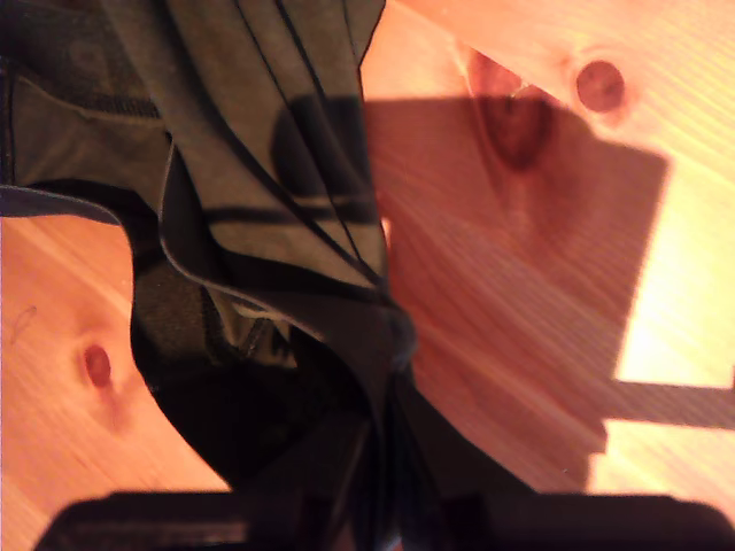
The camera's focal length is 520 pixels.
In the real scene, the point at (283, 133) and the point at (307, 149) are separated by one centimetre, point to point.
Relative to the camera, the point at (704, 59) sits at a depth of fifteen centimetres.
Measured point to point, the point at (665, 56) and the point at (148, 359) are nineteen centimetres apart.
